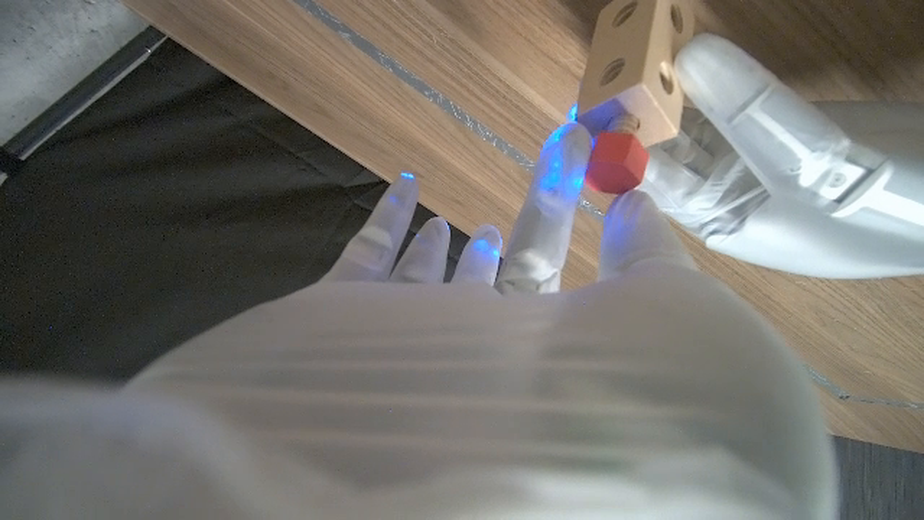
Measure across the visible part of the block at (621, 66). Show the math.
Actual size ~ 4.0 cm
Opposite edges: (586, 61), (673, 74)
Size in pixels = sqrt((673 - 586)**2 + (74 - 61)**2) = 88 px
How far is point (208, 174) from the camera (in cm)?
50.3
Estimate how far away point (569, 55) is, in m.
0.26
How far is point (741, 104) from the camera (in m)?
0.12
